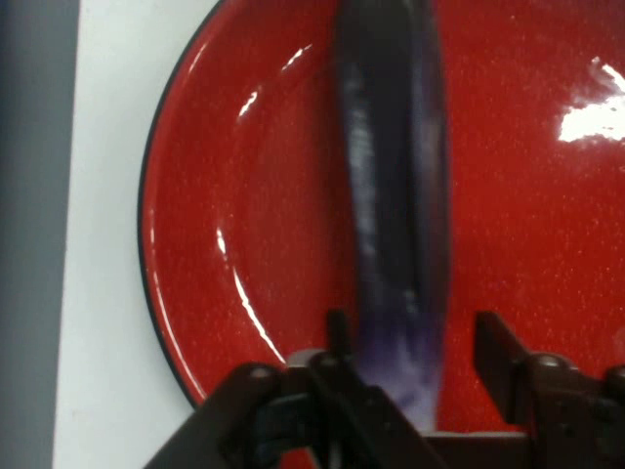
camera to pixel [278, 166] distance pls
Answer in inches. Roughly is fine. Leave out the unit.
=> 10
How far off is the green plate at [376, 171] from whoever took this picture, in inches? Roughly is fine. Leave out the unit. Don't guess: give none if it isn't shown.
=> none
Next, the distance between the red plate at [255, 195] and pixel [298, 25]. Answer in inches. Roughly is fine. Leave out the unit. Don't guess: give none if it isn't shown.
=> 3
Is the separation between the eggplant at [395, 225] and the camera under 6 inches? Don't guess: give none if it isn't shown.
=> no
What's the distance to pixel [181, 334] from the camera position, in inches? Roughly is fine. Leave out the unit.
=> 9
